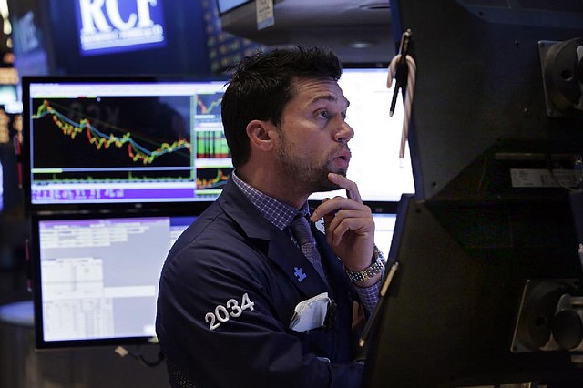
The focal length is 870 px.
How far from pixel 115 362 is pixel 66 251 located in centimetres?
43

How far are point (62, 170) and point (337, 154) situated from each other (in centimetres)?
115

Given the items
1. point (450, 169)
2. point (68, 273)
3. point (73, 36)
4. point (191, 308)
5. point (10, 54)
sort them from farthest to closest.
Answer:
point (10, 54) → point (73, 36) → point (68, 273) → point (191, 308) → point (450, 169)

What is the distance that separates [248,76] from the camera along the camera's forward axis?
1813 mm

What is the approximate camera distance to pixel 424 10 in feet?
3.62

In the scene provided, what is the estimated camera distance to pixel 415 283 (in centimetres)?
109

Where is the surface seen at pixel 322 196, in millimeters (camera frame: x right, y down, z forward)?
(93, 7, 2568)

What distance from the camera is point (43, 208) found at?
102 inches

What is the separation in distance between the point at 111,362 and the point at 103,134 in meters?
0.74

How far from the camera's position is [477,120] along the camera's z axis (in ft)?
3.59

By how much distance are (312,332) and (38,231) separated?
122 cm

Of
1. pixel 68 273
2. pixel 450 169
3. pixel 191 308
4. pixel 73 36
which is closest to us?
pixel 450 169

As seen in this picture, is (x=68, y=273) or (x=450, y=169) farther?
(x=68, y=273)

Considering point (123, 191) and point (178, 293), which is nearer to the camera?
point (178, 293)

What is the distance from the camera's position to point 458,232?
109 centimetres

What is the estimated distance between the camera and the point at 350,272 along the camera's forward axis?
70.7 inches

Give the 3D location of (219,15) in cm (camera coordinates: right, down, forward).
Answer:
(-23, -57, 277)

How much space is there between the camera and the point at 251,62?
71.7 inches

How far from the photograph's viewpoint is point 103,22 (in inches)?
166

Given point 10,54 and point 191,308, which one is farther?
point 10,54

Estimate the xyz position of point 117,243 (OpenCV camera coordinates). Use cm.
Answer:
(-52, 15, 260)

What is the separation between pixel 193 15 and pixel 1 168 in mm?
1303

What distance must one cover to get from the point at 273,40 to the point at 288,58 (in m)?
1.14
